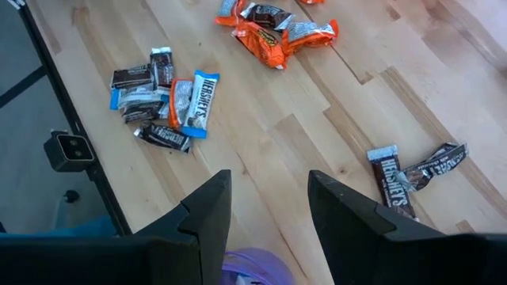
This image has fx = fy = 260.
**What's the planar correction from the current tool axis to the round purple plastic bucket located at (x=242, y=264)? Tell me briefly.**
Go 2.0 cm to the left and 12.7 cm down.

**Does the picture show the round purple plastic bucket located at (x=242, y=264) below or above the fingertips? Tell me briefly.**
In the picture, the round purple plastic bucket located at (x=242, y=264) is below the fingertips.

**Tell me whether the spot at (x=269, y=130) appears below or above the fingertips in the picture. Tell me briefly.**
In the picture, the spot at (x=269, y=130) is above the fingertips.

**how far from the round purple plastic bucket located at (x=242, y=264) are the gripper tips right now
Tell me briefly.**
Looks like 15.1 cm.

